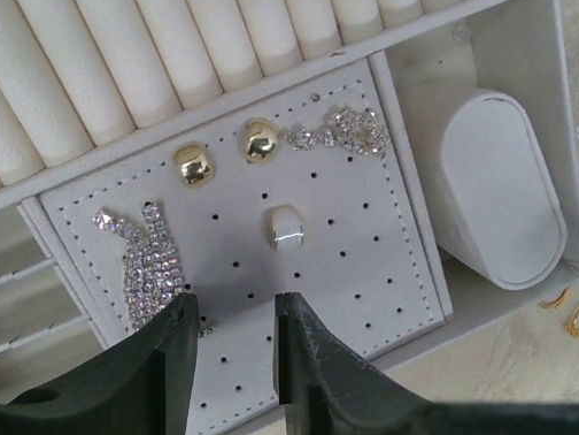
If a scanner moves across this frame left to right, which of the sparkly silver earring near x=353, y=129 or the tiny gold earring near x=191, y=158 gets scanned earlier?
the tiny gold earring
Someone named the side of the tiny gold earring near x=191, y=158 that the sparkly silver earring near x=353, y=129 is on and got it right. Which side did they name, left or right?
right
